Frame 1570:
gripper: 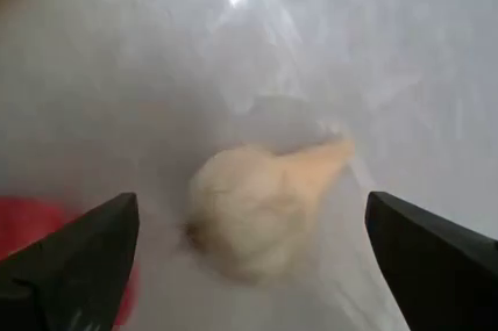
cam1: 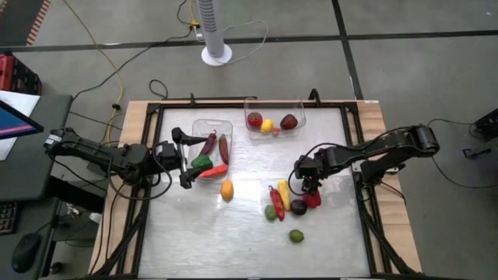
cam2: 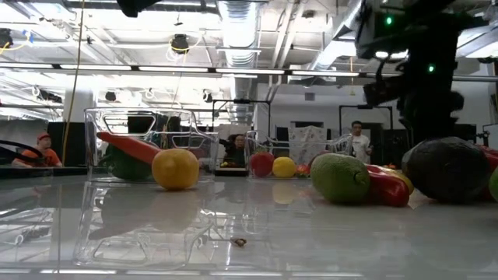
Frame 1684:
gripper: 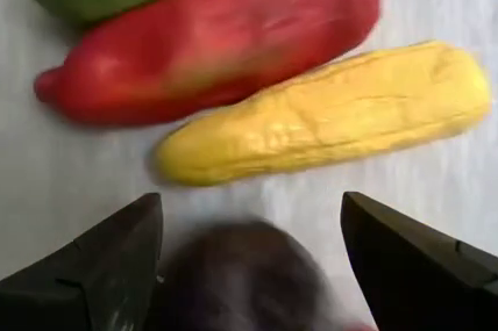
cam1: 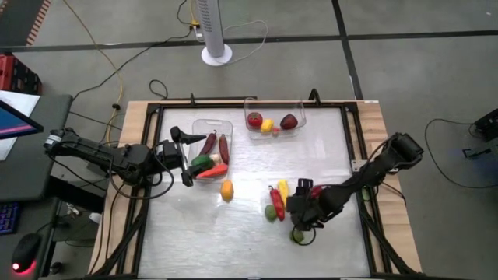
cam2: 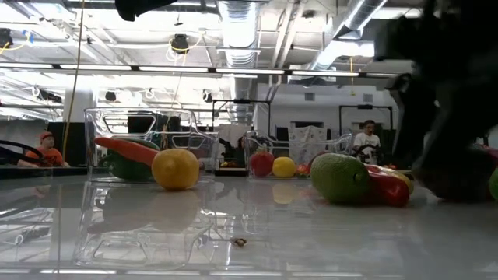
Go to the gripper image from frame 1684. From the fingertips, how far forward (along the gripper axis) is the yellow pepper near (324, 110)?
Approximately 4.7 centimetres.
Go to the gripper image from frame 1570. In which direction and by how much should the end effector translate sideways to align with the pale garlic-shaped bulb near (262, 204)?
Right by 0.9 centimetres.
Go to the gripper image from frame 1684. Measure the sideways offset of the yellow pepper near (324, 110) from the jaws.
Right by 3.2 centimetres.
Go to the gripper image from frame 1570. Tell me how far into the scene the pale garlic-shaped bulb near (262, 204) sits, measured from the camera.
Approximately 15.3 centimetres.
